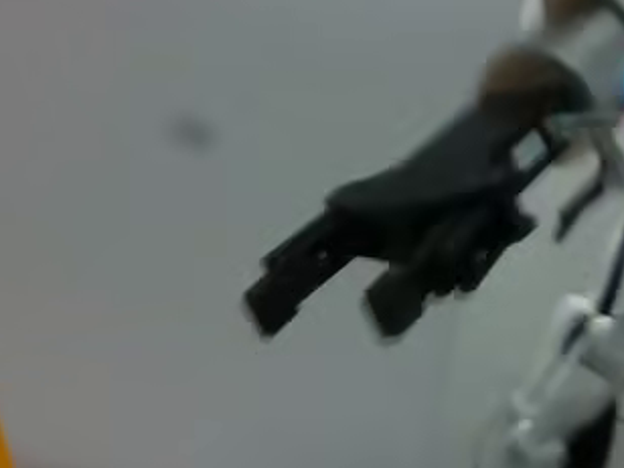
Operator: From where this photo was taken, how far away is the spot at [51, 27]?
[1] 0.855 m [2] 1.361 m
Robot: 1
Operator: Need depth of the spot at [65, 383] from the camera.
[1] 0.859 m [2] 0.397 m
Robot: 1
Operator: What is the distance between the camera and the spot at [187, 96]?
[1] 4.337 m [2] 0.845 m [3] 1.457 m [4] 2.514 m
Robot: 2
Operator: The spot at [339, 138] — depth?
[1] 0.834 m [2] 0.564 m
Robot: 1
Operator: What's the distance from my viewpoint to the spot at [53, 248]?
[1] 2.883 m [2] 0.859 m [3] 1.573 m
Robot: 2
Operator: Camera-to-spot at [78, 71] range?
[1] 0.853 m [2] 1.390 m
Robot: 1
